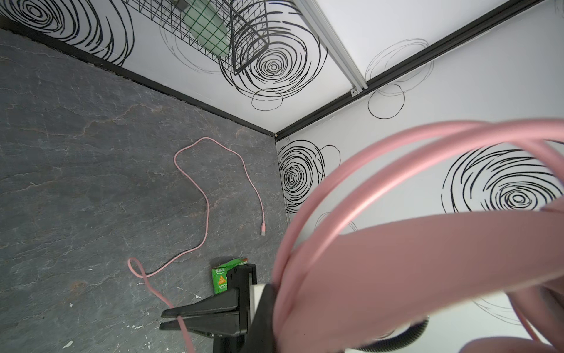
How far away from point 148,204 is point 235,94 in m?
0.424

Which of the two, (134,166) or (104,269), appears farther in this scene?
(134,166)

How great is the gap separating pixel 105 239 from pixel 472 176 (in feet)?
2.914

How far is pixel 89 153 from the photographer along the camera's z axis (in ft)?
1.311

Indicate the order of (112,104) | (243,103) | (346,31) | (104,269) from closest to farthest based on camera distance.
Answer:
(104,269) → (112,104) → (346,31) → (243,103)

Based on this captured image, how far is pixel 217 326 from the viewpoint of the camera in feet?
0.695

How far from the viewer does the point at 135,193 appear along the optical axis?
0.444 meters

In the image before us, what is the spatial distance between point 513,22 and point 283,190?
0.852 metres

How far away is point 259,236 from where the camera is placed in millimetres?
697

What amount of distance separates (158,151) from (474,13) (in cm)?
89.9

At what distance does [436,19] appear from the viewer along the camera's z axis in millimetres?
524

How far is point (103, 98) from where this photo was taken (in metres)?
0.442

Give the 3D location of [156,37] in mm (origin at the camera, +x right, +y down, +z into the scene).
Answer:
(-293, -315, 466)

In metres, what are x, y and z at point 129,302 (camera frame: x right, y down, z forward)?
(-0.299, 0.228, 0.390)

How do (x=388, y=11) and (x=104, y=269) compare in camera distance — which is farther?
(x=388, y=11)

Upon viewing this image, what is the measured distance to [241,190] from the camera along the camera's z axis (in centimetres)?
69.0

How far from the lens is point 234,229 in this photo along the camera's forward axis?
0.624 metres

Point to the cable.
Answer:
(207, 207)
